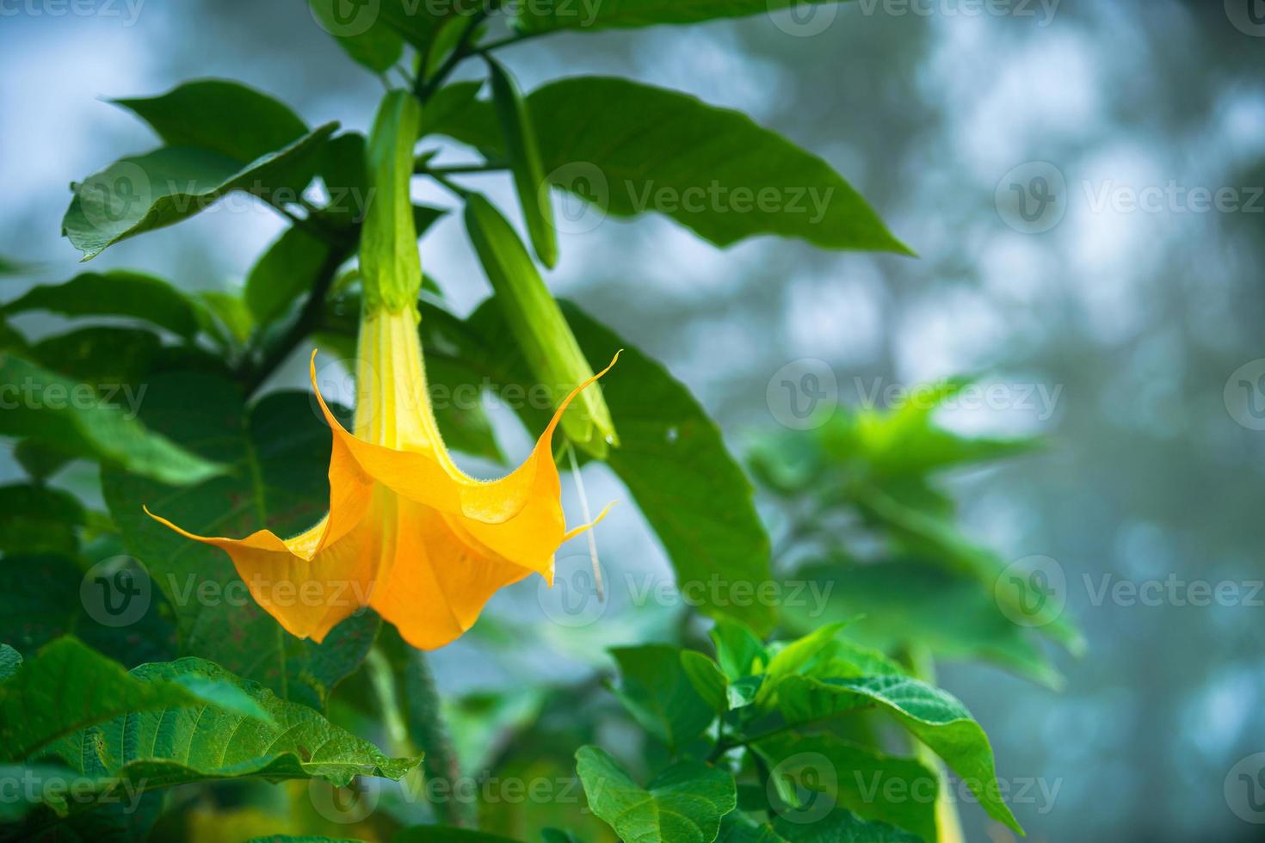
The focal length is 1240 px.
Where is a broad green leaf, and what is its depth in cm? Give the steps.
Pixel: (683, 166)
Edge pixels: (471, 105), (911, 253)
Size in pixels = √((911 − 471)² + (253 − 105)²) = 464 px
Physical size ≈ 23.3 cm
Distance from the camera = focal length × physical size / size in pixels = 1240 × 23.3 / 464 = 62.3 cm
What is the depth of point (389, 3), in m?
0.559
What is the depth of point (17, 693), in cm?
41.5
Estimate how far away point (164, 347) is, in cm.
66.2
